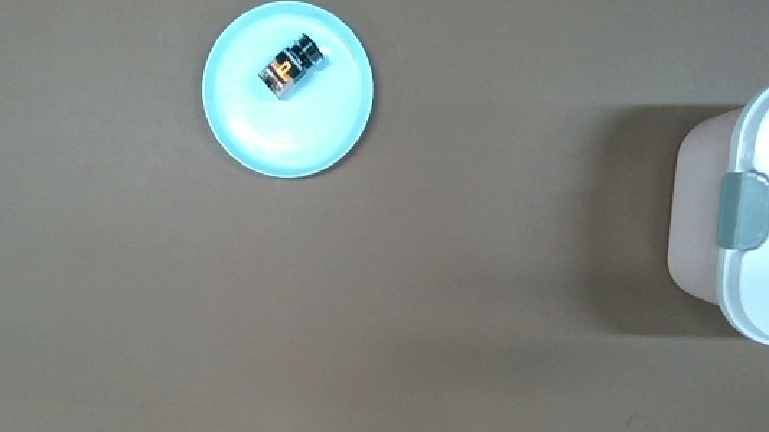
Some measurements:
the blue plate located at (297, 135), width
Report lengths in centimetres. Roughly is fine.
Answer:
19 centimetres
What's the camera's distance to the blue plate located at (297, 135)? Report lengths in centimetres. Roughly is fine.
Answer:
62 centimetres
